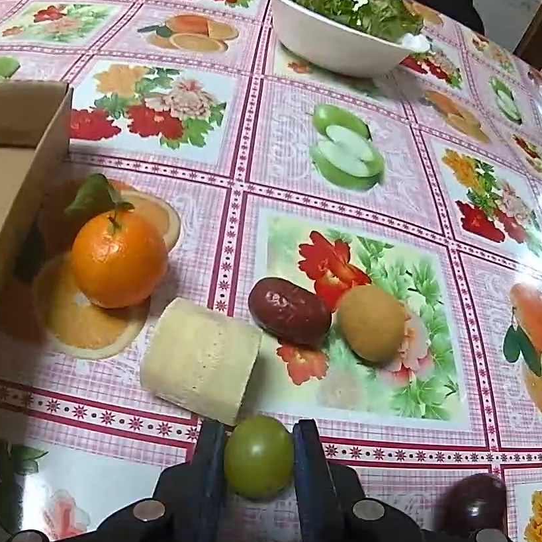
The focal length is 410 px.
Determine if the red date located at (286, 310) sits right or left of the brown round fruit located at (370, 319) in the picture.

left

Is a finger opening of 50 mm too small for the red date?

no

